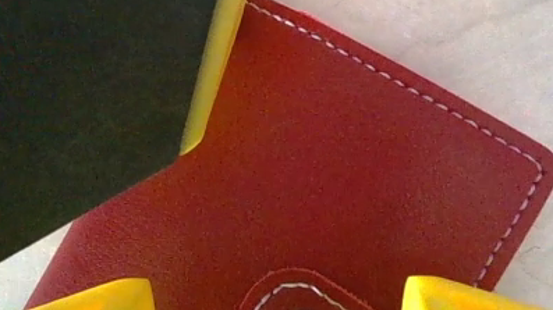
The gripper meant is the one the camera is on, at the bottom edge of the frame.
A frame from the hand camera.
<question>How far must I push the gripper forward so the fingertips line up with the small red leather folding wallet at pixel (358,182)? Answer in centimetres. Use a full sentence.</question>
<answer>The along-axis distance from the fingertips to the small red leather folding wallet at pixel (358,182) works out to 1.9 cm.</answer>
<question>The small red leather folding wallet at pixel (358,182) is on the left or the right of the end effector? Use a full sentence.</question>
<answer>Measured against the claw, the small red leather folding wallet at pixel (358,182) lies right.</answer>
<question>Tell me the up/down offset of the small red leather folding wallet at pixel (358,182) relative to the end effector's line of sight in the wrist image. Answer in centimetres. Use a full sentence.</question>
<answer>Aligning the fingers with the small red leather folding wallet at pixel (358,182), as seen in the wrist camera, takes a vertical move of 1.2 cm up.</answer>
